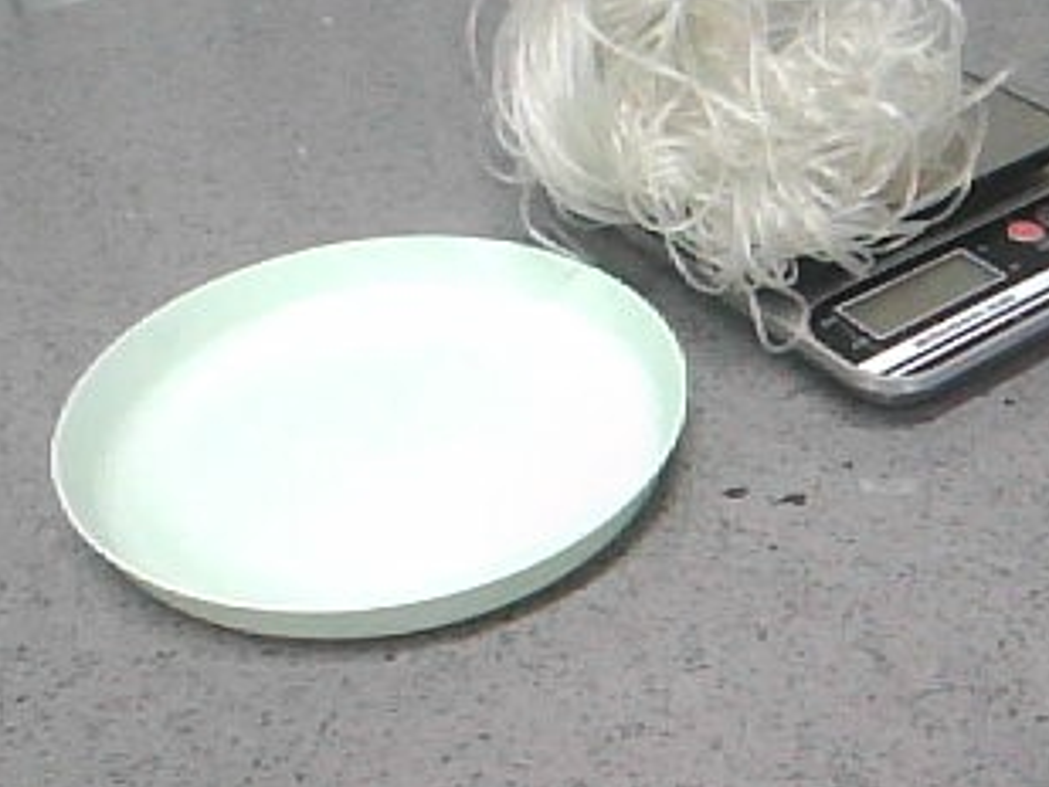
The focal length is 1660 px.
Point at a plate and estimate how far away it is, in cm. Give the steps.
Location: (368, 435)
Endpoints: (56, 437), (677, 437)
Span in pixels = 677 − 56 = 621 px
Physical span ≈ 17.8 cm
Depth = focal length × physical span ÷ span in pixels = 1660 × 17.8 ÷ 621 = 47.6 cm
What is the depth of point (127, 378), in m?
0.510
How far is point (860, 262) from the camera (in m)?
0.515
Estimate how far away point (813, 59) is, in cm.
50.4
